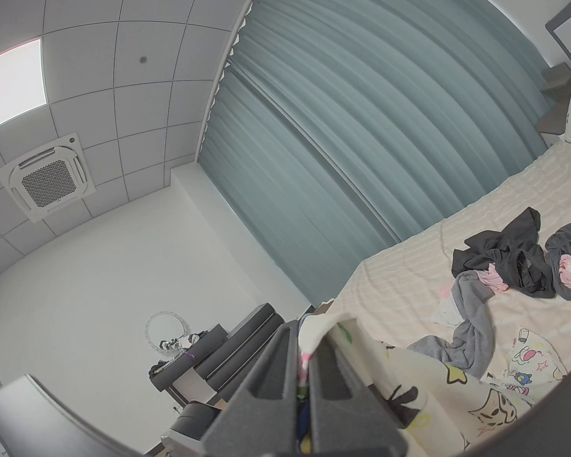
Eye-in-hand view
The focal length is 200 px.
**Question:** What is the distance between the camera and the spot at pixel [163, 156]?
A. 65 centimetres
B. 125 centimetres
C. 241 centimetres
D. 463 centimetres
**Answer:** C

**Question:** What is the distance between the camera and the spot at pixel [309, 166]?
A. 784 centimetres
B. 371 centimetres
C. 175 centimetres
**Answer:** C

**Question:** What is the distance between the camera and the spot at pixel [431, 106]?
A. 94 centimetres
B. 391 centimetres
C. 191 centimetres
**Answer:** A

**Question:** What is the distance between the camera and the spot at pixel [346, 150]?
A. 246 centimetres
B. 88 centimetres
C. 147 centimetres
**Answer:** C

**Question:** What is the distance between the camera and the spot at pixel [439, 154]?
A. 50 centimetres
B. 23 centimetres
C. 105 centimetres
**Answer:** C

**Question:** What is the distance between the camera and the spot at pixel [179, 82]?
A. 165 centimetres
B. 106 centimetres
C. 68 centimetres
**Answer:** A

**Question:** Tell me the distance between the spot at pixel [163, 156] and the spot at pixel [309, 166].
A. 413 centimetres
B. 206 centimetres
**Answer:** B

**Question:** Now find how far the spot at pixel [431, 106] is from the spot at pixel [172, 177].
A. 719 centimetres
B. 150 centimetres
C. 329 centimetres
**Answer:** C

